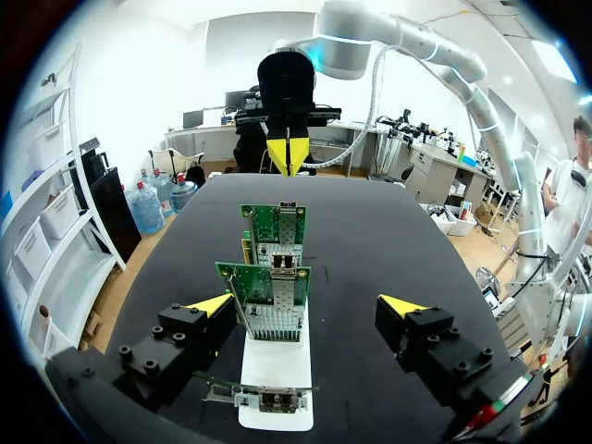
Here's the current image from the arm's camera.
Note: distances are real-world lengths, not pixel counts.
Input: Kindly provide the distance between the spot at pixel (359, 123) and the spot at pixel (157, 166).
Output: 2.61 meters
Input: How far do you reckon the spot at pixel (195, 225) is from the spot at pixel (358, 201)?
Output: 0.42 meters
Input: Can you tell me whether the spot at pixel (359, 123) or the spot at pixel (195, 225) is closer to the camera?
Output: the spot at pixel (195, 225)
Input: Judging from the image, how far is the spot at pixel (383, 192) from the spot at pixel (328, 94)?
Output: 2.50 meters
